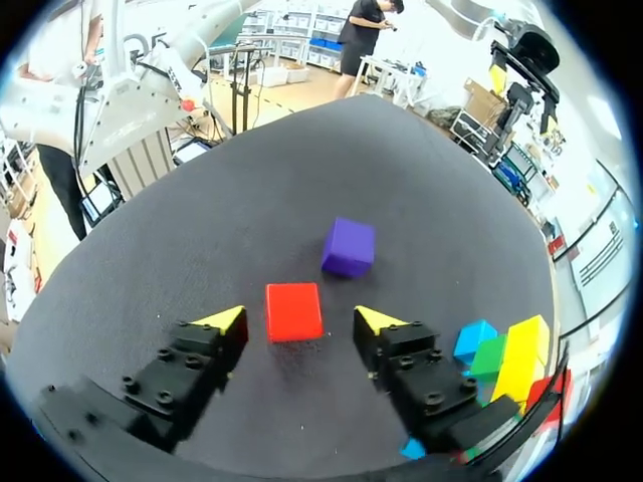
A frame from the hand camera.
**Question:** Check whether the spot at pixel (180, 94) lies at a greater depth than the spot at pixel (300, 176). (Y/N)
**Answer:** Y

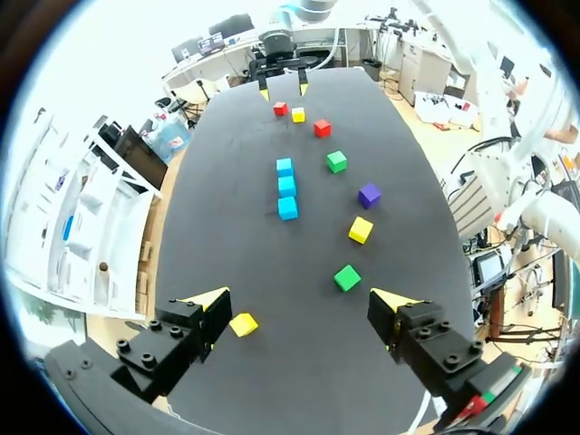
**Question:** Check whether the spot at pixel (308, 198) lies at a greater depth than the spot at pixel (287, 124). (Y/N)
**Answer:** N

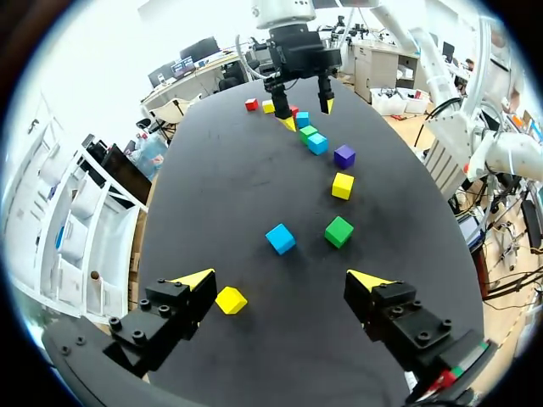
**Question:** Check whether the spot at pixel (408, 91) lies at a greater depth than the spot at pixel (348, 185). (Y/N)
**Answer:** Y

